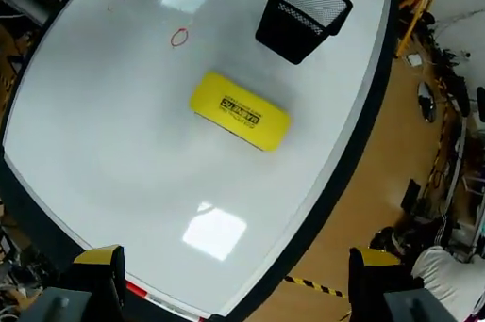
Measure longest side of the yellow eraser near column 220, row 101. 10.9cm
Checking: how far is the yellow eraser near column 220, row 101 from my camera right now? 20.9cm
